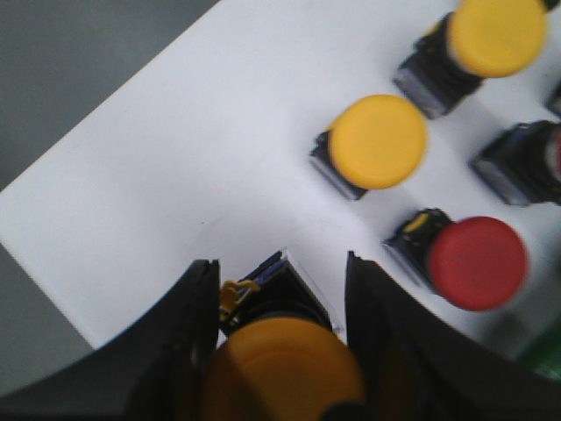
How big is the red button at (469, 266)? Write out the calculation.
True size ≈ 3.7 cm
Endpoints: (432, 279), (525, 248)
Size in the image = √((525 - 432)² + (279 - 248)²) = 98 px
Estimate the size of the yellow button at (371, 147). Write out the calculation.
True size ≈ 3.9 cm
Endpoints: (343, 176), (413, 106)
Size in the image = √((413 - 343)² + (176 - 106)²) = 99 px
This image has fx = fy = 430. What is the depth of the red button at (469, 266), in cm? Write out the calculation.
Depth = focal length · true size / size in the image = 430 · 3.7 / 98 = 16.2 cm
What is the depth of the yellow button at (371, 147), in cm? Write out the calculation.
Depth = focal length · true size / size in the image = 430 · 3.9 / 99 = 16.9 cm
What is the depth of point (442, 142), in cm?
24.6
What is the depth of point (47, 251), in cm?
23.8
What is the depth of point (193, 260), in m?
0.24
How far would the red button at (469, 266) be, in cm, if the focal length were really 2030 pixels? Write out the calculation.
Depth = focal length · true size / size in the image = 2030 · 3.7 / 98 = 76.6 cm
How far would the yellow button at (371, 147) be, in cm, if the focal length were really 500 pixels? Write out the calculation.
Depth = focal length · true size / size in the image = 500 · 3.9 / 99 = 19.7 cm
